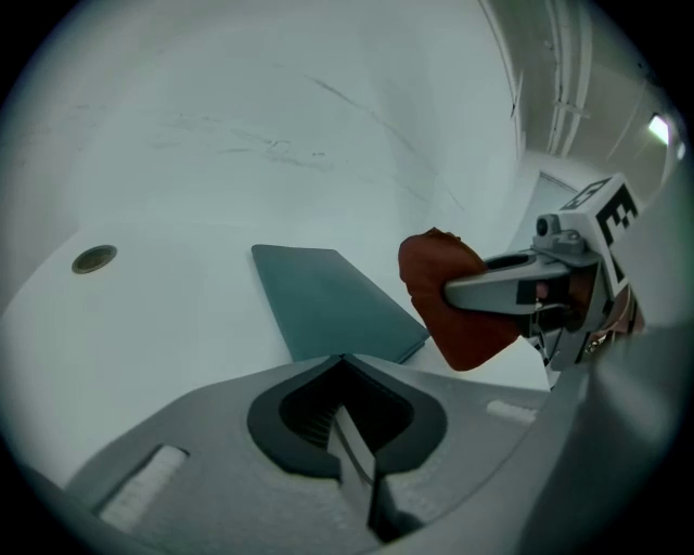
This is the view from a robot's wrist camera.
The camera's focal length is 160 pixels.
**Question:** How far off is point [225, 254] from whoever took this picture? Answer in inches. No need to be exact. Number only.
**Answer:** 8

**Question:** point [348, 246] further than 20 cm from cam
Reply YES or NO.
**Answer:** YES

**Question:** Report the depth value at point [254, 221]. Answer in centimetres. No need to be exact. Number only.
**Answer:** 28

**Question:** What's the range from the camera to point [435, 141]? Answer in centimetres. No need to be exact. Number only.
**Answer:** 41

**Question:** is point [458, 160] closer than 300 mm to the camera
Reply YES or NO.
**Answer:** NO

